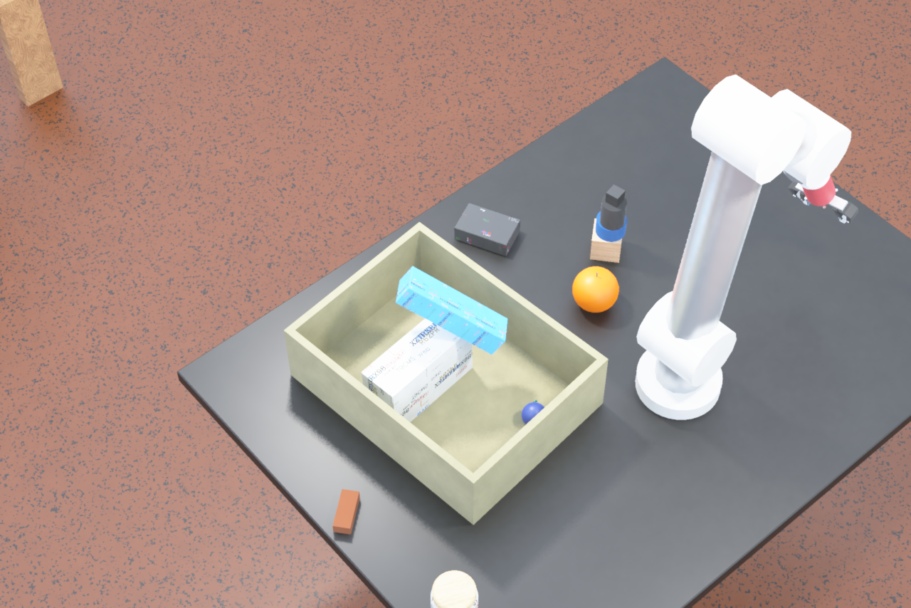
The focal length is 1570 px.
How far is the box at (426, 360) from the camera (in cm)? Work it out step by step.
Real size ~ 15.6 cm
Edge pixels: (382, 399), (456, 335)
Size in the image = sqrt((456 - 382)**2 + (399 - 335)**2) = 98 px
Depth = focal length * real size / size in the image = 1570 * 15.6 / 98 = 249.9 cm
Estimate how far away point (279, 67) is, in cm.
394.9
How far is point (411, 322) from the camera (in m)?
2.58
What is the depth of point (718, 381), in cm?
247.0
